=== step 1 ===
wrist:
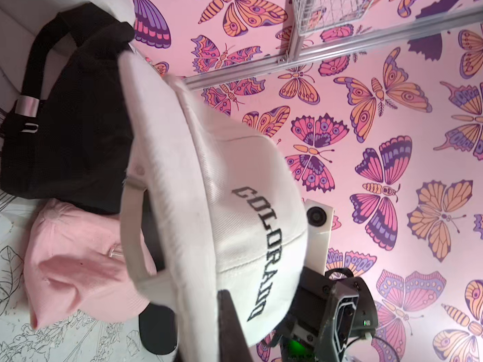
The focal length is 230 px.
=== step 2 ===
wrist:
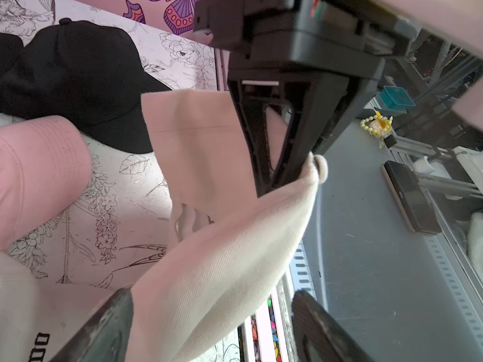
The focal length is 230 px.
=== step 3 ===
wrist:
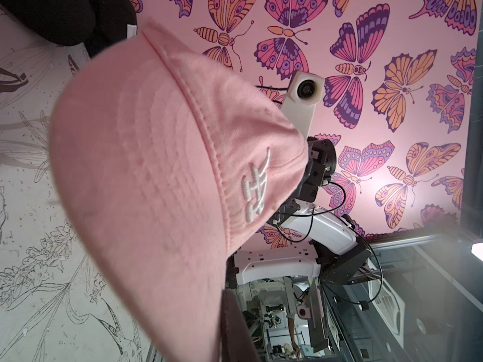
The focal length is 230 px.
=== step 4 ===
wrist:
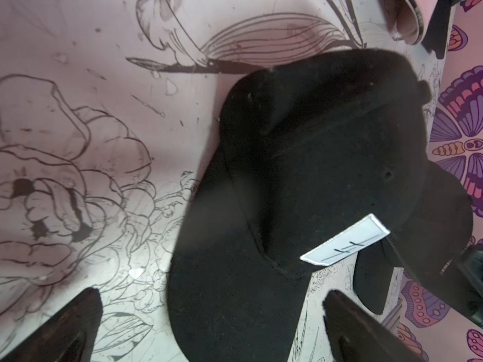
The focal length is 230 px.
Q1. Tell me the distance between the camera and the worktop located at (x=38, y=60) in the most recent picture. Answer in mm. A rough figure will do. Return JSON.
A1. {"answer_mm": 76}

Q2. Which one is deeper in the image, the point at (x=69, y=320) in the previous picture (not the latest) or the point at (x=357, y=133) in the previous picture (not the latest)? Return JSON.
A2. {"answer": "point at (x=357, y=133) in the previous picture (not the latest)"}

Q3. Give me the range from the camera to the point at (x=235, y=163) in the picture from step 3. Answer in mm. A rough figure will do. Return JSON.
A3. {"answer_mm": 96}

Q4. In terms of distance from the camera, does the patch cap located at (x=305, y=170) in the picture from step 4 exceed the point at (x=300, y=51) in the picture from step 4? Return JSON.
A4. {"answer": false}

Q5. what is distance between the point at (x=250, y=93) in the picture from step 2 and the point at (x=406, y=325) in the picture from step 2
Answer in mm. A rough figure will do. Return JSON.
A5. {"answer_mm": 490}

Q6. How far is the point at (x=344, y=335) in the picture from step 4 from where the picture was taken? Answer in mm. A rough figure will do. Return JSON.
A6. {"answer_mm": 90}

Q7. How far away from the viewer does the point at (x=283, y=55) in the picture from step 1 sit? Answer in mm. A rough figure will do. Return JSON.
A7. {"answer_mm": 747}

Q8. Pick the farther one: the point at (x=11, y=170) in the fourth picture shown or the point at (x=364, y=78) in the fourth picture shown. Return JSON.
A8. {"answer": "point at (x=364, y=78) in the fourth picture shown"}

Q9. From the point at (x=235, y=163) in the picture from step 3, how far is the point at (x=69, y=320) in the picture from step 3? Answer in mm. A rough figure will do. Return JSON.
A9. {"answer_mm": 285}

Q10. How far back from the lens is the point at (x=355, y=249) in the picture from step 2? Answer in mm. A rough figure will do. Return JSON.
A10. {"answer_mm": 468}

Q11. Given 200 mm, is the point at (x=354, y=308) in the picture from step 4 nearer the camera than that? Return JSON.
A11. {"answer": true}

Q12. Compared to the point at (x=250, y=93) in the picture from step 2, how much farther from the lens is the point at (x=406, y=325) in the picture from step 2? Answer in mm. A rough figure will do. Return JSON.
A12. {"answer_mm": 301}

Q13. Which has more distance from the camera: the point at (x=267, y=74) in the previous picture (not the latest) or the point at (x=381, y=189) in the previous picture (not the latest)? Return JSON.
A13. {"answer": "point at (x=381, y=189) in the previous picture (not the latest)"}

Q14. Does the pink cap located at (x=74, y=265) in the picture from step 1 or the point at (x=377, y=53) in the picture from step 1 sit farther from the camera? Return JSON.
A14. {"answer": "point at (x=377, y=53) in the picture from step 1"}

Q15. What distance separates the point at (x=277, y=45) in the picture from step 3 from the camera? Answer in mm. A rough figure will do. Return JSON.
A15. {"answer_mm": 678}

